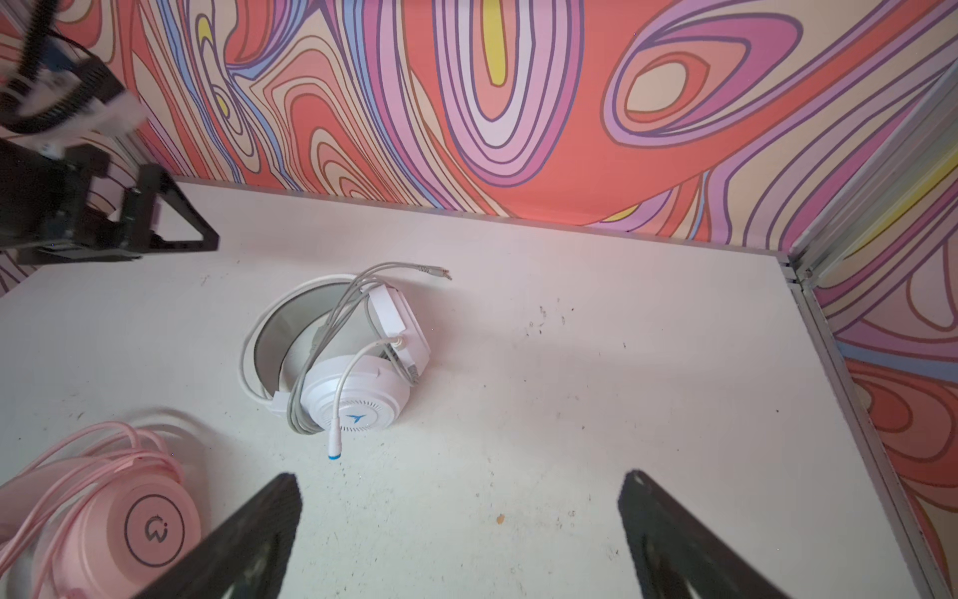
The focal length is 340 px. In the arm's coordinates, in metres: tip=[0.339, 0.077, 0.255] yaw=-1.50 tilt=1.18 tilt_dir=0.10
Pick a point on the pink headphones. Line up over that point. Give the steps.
Pink headphones: pixel (105, 510)
Where the gripper would land: (473, 568)
Error right in the picture ≈ -0.260 m
Error up in the picture ≈ 0.027 m
Picture right, in the arm's axes = (cos(yaw), sin(yaw)) = (cos(-1.50), sin(-1.50)) = (0.071, -0.997)
Picture up, in the arm's axes = (-sin(yaw), cos(yaw)) = (0.997, 0.071)
Move = error right * picture right + error up * picture up = -0.260 * (0.071, -0.997) + 0.027 * (0.997, 0.071) = (0.008, 0.261) m
Target = tip + move = (0.339, 0.077) + (0.008, 0.261) = (0.347, 0.338) m
Length of the move = sqrt(0.008^2 + 0.261^2) = 0.261 m
Lined up before the move (within 0.02 m)? 0.261 >= 0.02, so no
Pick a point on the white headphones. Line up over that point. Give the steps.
White headphones: pixel (351, 388)
Where the gripper would land: (473, 568)
Error right in the picture ≈ -0.097 m
Error up in the picture ≈ 0.107 m
Picture right, in the arm's axes = (cos(yaw), sin(yaw)) = (cos(-1.50), sin(-1.50)) = (0.071, -0.997)
Picture up, in the arm's axes = (-sin(yaw), cos(yaw)) = (0.997, 0.071)
Move = error right * picture right + error up * picture up = -0.097 * (0.071, -0.997) + 0.107 * (0.997, 0.071) = (0.100, 0.104) m
Target = tip + move = (0.339, 0.077) + (0.100, 0.104) = (0.439, 0.181) m
Length of the move = sqrt(0.100^2 + 0.104^2) = 0.144 m
Lined up before the move (within 0.02 m)? 0.144 >= 0.02, so no
